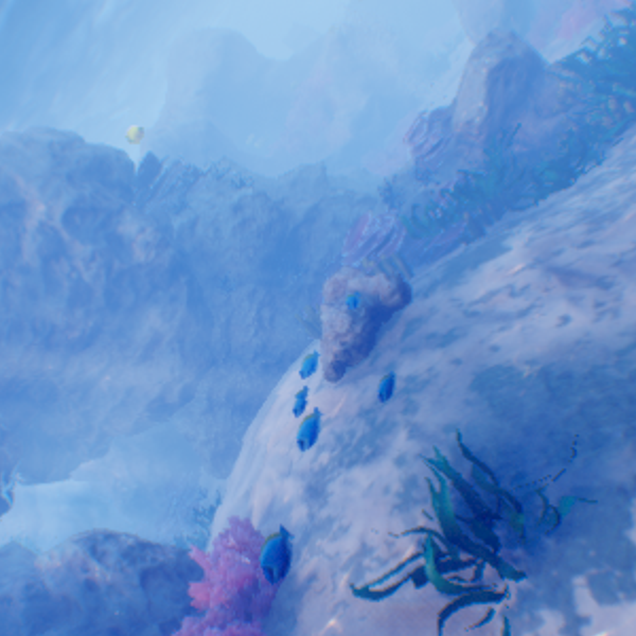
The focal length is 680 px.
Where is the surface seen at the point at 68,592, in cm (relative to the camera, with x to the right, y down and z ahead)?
(-390, 429, 991)

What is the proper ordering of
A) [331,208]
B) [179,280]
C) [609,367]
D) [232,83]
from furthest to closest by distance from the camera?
[232,83] > [331,208] > [179,280] > [609,367]

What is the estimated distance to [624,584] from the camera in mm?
5558

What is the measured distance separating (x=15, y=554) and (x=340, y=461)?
22.0ft

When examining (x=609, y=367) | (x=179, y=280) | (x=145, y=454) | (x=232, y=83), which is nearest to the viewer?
(x=609, y=367)

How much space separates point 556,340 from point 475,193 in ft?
17.6

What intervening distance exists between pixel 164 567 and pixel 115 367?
6.82 m

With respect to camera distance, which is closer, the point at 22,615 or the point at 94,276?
the point at 22,615

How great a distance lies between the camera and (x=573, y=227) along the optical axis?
31.4 ft

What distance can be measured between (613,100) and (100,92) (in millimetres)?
32369

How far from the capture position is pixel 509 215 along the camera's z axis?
43.4ft

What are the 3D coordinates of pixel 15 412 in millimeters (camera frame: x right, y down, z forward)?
(-7074, 2232, 15139)

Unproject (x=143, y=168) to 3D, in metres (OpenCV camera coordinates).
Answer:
(-4.49, -3.69, 17.27)

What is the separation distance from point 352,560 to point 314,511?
1.31 metres

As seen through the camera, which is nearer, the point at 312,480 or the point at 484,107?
the point at 312,480

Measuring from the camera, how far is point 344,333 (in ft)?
33.1

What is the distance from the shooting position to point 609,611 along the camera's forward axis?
5.48 meters

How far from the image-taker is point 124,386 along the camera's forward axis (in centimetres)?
1595

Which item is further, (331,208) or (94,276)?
(331,208)

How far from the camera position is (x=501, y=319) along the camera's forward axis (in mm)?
8478

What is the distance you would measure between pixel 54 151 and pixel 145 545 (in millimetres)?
10013

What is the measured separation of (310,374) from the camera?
22.7 feet

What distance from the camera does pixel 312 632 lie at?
6.87m
